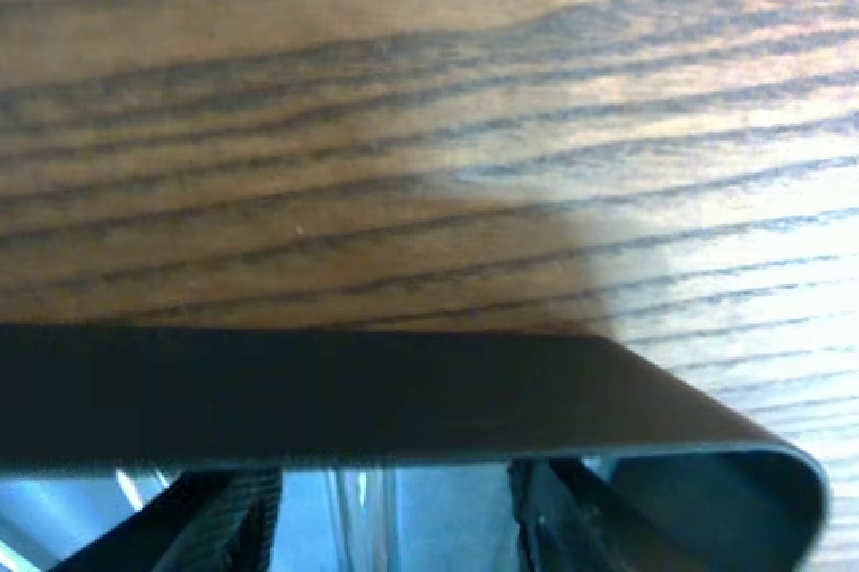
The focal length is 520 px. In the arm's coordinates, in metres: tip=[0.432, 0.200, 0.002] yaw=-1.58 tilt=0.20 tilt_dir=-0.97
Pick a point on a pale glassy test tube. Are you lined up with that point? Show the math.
Pale glassy test tube: pixel (363, 509)
Where the gripper would land: (385, 407)
Offset right in the picture ~ -0.005 m
Offset up in the picture ~ -0.028 m
Picture right, in the arm's axes = (cos(yaw), sin(yaw)) = (cos(-1.58), sin(-1.58)) = (-0.009, -1.000)
Picture up, in the arm's axes = (-sin(yaw), cos(yaw)) = (1.000, -0.009)
Move = offset right * picture right + offset up * picture up = -0.005 * (-0.009, -1.000) + (-0.028) * (1.000, -0.009) = (-0.028, 0.005) m
Goal = tip + move = (0.432, 0.200) + (-0.028, 0.005) = (0.404, 0.205) m
Length of the move = sqrt((-0.028)**2 + 0.005**2) = 0.028 m
Lined up (within 0.02 m)? 0.028 >= 0.02, so no
